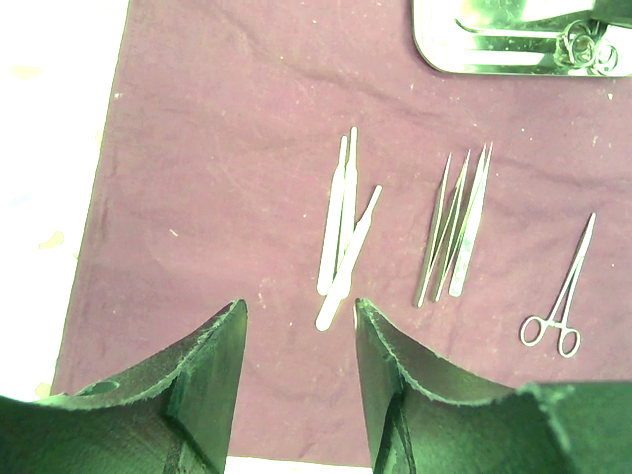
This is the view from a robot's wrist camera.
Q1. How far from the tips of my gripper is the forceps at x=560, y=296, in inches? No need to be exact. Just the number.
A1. 13

